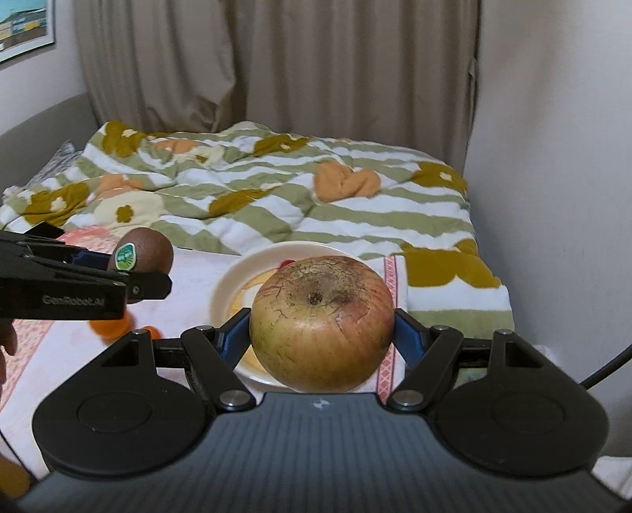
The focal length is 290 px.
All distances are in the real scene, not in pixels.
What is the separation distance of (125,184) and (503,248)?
1.350 meters

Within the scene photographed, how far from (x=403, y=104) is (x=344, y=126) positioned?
308 mm

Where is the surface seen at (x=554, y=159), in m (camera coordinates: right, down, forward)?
(0.594, -0.219, 0.550)

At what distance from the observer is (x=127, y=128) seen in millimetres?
1070

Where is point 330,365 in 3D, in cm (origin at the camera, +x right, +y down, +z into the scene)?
(0.4, 4.4, 10.3)

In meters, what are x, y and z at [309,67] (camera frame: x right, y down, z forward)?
(-0.051, -0.833, 1.201)

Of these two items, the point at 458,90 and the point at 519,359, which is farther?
the point at 458,90

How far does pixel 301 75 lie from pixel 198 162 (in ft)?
2.106

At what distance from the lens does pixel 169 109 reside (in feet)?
4.209

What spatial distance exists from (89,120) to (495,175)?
215.0 cm

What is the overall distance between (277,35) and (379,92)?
55.4 centimetres

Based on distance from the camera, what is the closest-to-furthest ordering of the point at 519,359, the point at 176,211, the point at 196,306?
the point at 519,359, the point at 196,306, the point at 176,211

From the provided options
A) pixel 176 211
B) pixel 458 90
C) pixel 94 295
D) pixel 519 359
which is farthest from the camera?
pixel 458 90

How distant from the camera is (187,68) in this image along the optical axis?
113.4cm

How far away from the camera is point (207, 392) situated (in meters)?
0.060

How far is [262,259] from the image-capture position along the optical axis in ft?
1.239

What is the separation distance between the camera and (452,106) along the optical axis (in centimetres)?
117.3

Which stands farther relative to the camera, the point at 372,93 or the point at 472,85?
the point at 372,93

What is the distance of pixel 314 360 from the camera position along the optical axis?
0.339 feet

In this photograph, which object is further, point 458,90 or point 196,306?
point 458,90

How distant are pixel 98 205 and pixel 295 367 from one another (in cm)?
105.7

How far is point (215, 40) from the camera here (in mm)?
1041

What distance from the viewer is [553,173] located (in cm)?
56.1
